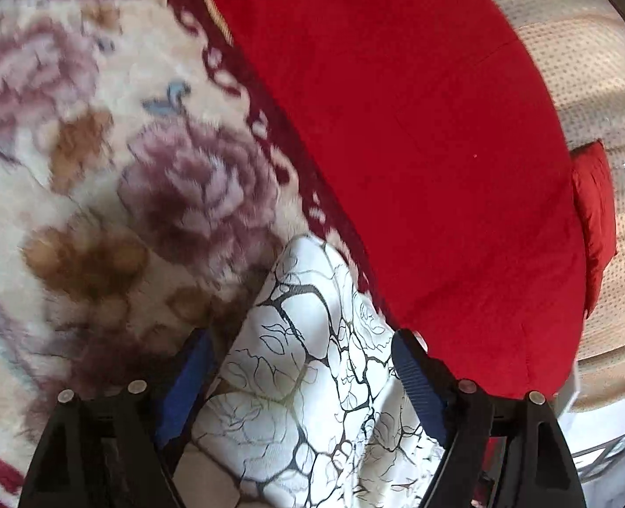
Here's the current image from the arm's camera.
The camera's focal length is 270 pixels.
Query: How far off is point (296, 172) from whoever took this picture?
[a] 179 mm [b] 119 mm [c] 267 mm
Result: [c]
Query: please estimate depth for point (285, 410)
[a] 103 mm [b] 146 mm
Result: [a]
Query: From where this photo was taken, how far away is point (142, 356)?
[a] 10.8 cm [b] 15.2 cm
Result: [a]
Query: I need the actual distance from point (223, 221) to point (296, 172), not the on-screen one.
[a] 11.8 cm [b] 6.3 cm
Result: [a]
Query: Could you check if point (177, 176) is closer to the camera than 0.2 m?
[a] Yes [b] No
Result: [a]
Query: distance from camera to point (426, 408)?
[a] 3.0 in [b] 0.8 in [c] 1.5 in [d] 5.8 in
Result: [a]
